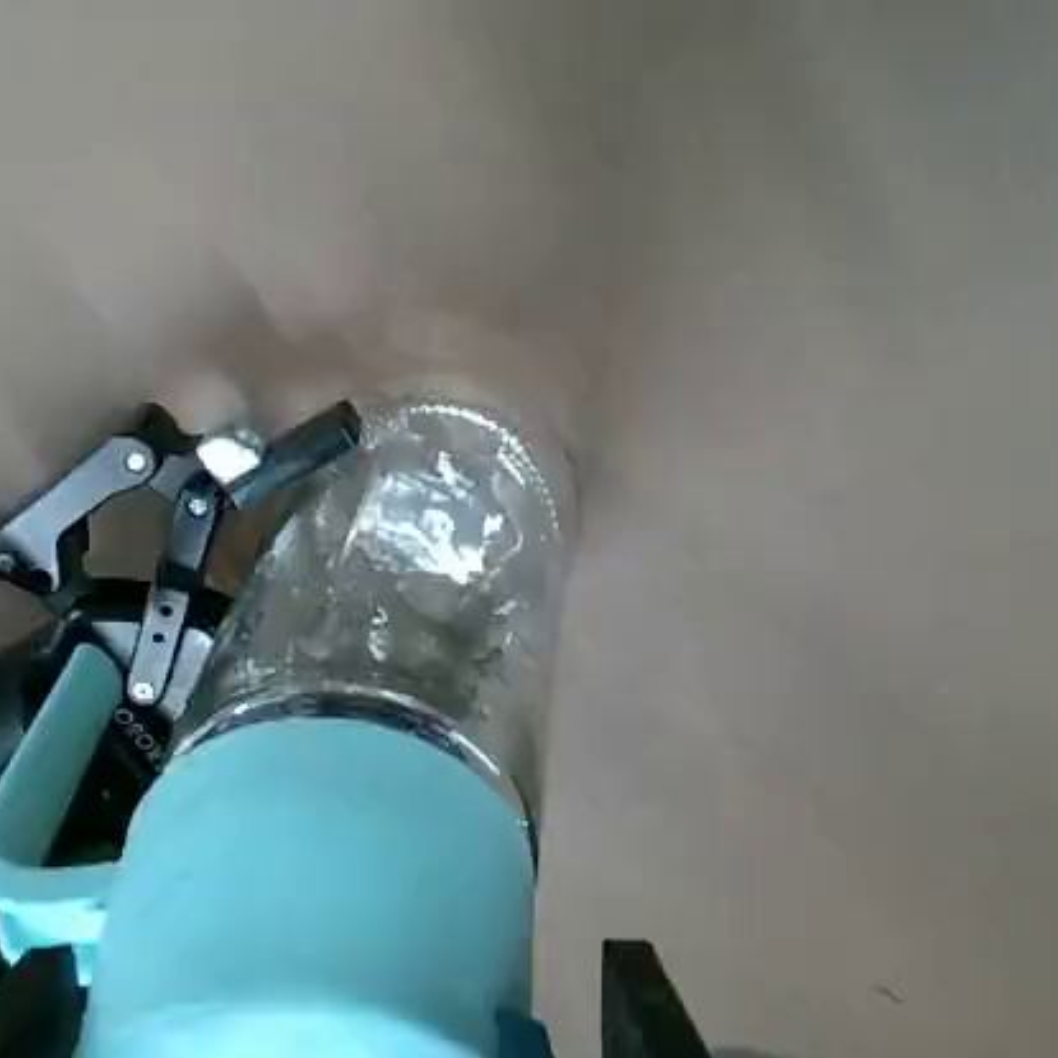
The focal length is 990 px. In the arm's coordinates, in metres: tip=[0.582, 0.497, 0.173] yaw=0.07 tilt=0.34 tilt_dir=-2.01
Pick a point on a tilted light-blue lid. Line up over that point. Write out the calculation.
Tilted light-blue lid: at (307, 942)
Spot straight below the gripper: (346, 961)
Error right in the image: about 0.002 m
Error up in the image: about 0.031 m
Image right, in the arm's axes = (cos(yaw), sin(yaw)) = (cos(0.07), sin(0.07)) = (0.998, 0.070)
Image up, in the arm's axes = (-sin(yaw), cos(yaw)) = (-0.070, 0.998)
Move = error right * image right + error up * image up = 0.002 * (0.998, 0.070) + 0.031 * (-0.070, 0.998) = (0.000, 0.031) m
New position = tip + move = (0.582, 0.497) + (0.000, 0.031) = (0.582, 0.528) m
Length of the move = sqrt(0.000^2 + 0.031^2) = 0.031 m
Lined up before the move (within 0.02 m)? 0.031 >= 0.02, so no
